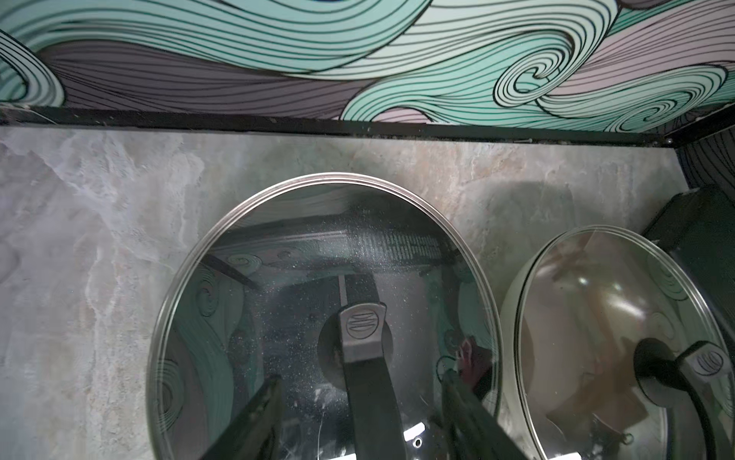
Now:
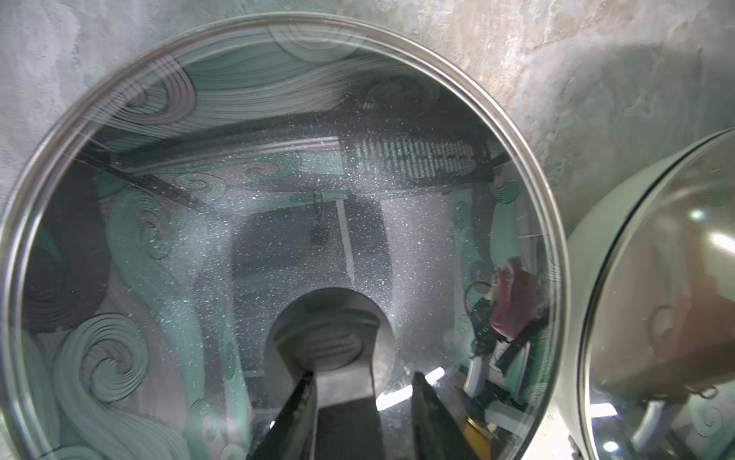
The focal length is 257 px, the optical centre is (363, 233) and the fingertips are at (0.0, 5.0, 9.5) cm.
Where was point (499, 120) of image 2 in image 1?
[442, 220]
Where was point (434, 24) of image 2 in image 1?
[406, 169]
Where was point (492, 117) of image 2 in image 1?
[441, 222]
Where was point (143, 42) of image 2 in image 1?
[237, 175]
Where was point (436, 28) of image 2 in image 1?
[407, 171]
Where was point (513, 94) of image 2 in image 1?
[457, 207]
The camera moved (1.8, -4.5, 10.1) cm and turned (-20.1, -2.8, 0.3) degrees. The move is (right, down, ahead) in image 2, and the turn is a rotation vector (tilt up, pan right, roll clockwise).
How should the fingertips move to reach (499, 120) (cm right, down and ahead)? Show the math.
Match in image 1: (442, 220)
Lens distortion: small
Corrected for the turn = (442, 220) rotated by (20.1, 2.8, -0.3) degrees = (463, 122)
Disparity in x = 463 − 499 = -36 px
Pixels from centre = 463 − 363 = 100 px
Depth = (focal length × move right − pixels from centre × move ahead) / disparity = (257 × 1.8 − 100 × 10.1) / (-36) = (462.6 − 1010) / (-36) = -547.4 / (-36) = 15.2 cm
Right of the camera ≈ 8.1 cm
Down from the camera ≈ -6.3 cm
From the fingertips = (right, down, depth) − fingertips = (8.1, -6.3, 15.2) − (0.0, 5.0, 9.5) = (8.1, -11.3, 5.7) cm
Between the fingers? no
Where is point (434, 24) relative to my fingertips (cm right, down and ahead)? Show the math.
Match in image 1: (406, 169)
Lens distortion: small, but non-square pixels can throw off triangulation
Estimated depth ≈ 22.0 cm
Right of the camera ≈ 6.1 cm
Down from the camera ≈ -16.8 cm
From the fingertips = (right, down, depth) − fingertips = (6.1, -16.8, 22.0) − (0.0, 5.0, 9.5) = (6.1, -21.8, 12.5) cm
Between the fingers? no
